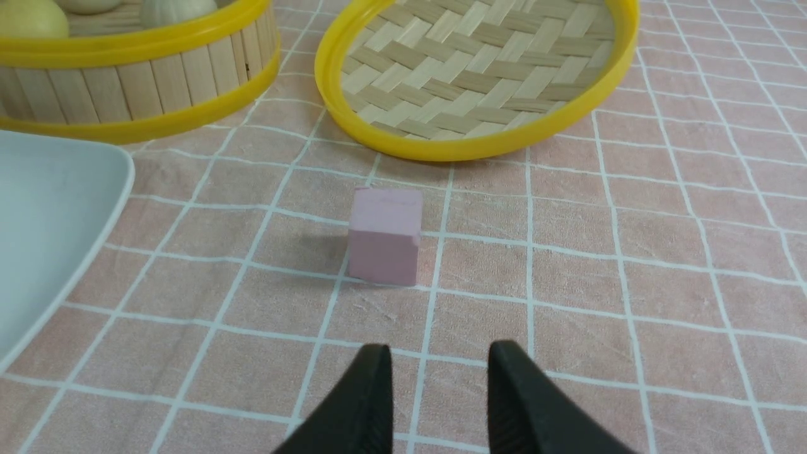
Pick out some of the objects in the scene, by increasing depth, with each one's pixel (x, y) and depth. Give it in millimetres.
pink block: [385, 224]; 268 mm
white plate: [61, 199]; 312 mm
yellow bamboo basket: [115, 81]; 339 mm
yellow woven basket lid: [427, 79]; 420 mm

